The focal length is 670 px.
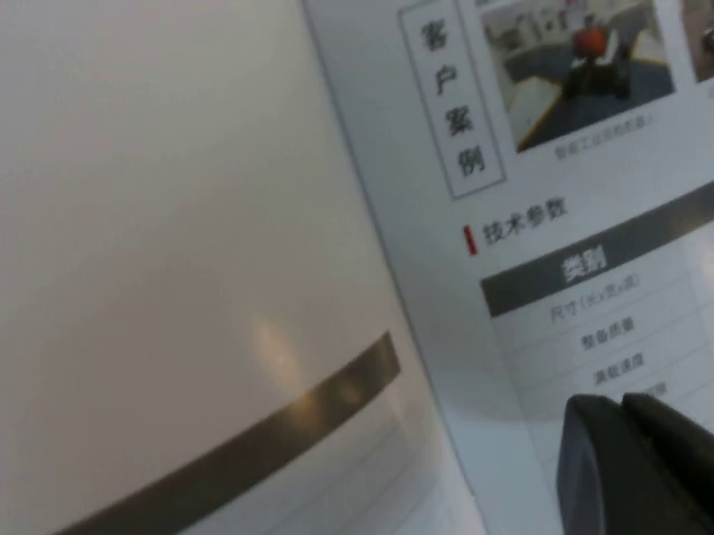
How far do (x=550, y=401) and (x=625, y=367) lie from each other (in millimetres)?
20

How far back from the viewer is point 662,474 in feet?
0.28

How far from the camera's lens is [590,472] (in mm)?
97

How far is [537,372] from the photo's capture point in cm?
14.5

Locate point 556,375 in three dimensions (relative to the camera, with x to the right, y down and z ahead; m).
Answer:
(0.044, 0.021, 0.146)

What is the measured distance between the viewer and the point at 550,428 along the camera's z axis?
0.480 feet

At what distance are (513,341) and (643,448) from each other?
2.06 inches

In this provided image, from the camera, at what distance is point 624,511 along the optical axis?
0.255 feet

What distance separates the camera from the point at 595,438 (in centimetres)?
9.5

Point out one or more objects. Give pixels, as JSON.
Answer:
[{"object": "page", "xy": [446, 334]}]

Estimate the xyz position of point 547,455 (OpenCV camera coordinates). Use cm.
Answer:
(4.2, 3.9, 14.7)

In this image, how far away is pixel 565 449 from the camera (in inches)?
4.47

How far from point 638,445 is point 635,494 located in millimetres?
13

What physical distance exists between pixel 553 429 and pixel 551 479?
0.037ft

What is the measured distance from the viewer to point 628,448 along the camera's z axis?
0.300ft
